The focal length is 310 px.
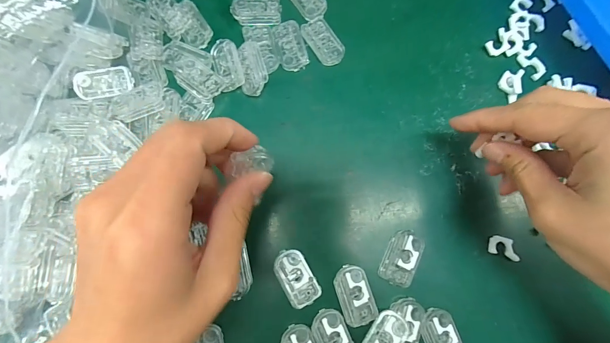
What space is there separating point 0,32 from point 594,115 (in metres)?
0.337

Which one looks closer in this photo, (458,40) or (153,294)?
(153,294)

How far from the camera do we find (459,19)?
247 millimetres

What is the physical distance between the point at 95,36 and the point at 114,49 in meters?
0.013

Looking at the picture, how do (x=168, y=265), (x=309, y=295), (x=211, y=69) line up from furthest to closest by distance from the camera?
(x=211, y=69), (x=309, y=295), (x=168, y=265)

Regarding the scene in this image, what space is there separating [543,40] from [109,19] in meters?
0.326

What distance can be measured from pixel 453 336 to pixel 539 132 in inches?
5.34

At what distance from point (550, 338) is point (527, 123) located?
0.512 feet

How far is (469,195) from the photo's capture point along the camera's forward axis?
0.222 meters

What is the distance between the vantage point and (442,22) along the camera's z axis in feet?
0.804

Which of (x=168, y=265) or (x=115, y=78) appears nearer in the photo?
(x=168, y=265)

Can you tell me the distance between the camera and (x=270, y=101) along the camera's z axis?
0.761 feet

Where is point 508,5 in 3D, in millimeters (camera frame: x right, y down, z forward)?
(161, -132, 247)

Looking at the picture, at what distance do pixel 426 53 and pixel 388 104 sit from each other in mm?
53

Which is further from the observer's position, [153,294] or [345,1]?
[345,1]

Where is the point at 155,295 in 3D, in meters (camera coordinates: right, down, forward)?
(-0.052, 0.044, 0.109)

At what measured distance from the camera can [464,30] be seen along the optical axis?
24.5cm

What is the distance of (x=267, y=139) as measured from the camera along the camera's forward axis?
225 mm

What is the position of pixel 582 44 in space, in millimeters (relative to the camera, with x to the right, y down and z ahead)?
(213, -97, 239)

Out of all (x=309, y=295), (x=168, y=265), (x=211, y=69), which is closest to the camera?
(x=168, y=265)

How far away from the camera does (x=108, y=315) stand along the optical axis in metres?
0.108

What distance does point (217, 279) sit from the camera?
0.131 metres

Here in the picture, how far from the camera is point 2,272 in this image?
7.11 inches
